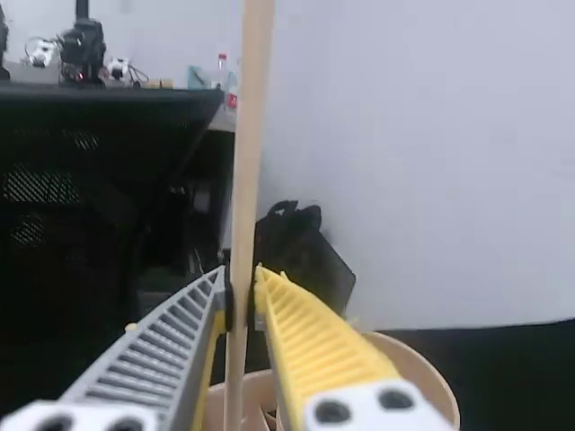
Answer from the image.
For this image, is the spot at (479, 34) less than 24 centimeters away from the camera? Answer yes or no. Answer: no
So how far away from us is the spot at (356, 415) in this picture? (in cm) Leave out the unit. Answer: 7.1
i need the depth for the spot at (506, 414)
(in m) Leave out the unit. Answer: 0.464
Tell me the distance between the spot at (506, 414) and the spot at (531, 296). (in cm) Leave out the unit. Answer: 15.9
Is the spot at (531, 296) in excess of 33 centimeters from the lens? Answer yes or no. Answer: yes
